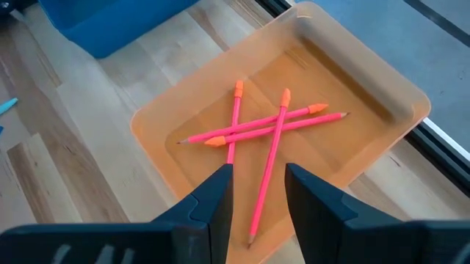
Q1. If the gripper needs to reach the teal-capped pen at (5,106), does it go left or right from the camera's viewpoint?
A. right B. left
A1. B.

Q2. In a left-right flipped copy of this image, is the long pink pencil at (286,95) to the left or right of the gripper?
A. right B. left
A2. B.

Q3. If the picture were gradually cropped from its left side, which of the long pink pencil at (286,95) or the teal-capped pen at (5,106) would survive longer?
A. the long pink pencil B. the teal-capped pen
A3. A.

